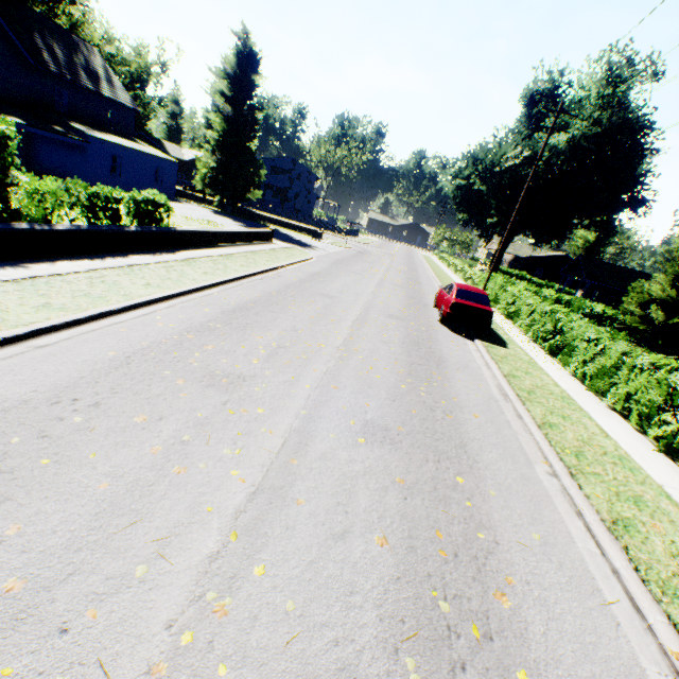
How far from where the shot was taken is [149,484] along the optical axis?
11.4 feet

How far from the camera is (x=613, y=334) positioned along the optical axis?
11.7 meters

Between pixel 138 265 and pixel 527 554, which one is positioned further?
pixel 138 265

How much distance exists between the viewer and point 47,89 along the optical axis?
83.0 ft

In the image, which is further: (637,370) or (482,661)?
(637,370)

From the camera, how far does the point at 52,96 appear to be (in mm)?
25766

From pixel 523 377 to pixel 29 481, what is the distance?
1074 centimetres

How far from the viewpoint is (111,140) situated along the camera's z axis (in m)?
26.3

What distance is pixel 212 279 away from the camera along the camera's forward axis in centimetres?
1070

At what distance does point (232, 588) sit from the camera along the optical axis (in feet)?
9.19

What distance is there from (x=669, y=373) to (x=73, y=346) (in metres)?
13.4

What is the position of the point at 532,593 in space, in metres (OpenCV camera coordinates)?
(2.00, 2.63, 3.52)

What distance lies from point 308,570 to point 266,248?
18.5m

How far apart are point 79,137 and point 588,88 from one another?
4318cm

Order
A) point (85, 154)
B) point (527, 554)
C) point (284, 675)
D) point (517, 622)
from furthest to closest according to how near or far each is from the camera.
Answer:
point (85, 154) > point (527, 554) > point (517, 622) > point (284, 675)

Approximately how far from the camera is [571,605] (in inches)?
139

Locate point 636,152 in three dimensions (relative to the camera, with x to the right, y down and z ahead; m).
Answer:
(30.57, -19.30, 35.00)

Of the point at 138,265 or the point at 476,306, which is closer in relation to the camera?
the point at 138,265

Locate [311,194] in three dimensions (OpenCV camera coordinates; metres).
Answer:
(-4.66, -24.02, 56.31)

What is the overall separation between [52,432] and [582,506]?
6.99 meters

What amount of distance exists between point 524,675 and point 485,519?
1640mm

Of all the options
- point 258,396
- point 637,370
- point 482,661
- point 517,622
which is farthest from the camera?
point 637,370

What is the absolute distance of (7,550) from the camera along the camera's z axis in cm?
263
